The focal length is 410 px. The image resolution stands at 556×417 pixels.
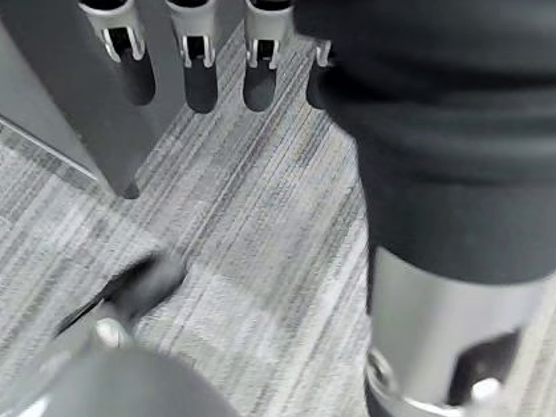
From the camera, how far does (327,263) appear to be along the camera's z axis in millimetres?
662

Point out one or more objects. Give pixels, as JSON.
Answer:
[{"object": "dark grey cabinet panel", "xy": [8, 8]}]

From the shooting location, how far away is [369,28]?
0.206 feet

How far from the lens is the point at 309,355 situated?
63.5 centimetres

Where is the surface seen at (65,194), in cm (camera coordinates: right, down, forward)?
(-32.7, -2.2, 62.3)

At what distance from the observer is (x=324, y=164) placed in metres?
0.686

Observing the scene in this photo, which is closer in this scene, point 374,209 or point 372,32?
point 372,32

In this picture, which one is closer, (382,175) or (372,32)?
(372,32)

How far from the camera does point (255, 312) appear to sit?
626 millimetres

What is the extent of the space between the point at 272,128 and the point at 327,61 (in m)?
0.561

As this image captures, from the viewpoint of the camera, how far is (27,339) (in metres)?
0.575

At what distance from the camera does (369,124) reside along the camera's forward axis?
77 millimetres

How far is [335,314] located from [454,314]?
0.582m

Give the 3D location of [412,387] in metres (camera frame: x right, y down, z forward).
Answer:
(0.033, 0.045, 0.109)

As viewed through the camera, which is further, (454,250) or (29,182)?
(29,182)

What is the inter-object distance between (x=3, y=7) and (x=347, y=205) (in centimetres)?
55.6

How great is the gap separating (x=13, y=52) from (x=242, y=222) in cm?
43.4

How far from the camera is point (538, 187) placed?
6.9 centimetres
